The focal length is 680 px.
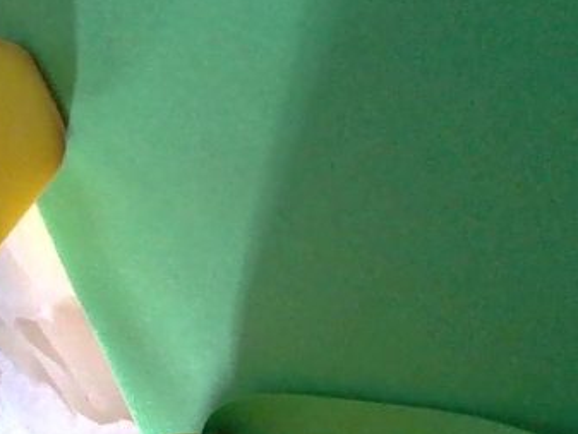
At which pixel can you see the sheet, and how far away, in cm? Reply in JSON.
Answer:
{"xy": [417, 55], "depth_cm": 5.2}

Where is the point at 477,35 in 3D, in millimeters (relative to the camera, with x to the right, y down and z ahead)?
(13, -13, 49)

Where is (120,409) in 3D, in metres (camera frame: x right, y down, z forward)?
(-0.028, 0.032, 0.111)

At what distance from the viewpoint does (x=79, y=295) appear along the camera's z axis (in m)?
0.102

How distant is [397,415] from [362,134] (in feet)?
0.096

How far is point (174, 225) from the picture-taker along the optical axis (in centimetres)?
8.0

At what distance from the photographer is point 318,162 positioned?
0.204 feet

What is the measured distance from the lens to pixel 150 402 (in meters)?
0.103

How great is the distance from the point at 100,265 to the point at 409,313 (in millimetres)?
49

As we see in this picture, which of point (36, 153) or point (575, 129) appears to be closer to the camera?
point (575, 129)

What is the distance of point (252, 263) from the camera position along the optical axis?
0.074 meters

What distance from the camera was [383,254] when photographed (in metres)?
0.062

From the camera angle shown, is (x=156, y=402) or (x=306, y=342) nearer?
(x=306, y=342)

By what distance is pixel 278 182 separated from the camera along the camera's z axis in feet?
0.218

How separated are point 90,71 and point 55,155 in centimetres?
1.1

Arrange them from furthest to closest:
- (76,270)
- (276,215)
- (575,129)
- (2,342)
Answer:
(2,342) > (76,270) > (276,215) > (575,129)

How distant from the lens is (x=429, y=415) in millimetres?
66

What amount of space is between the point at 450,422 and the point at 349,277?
0.016 metres
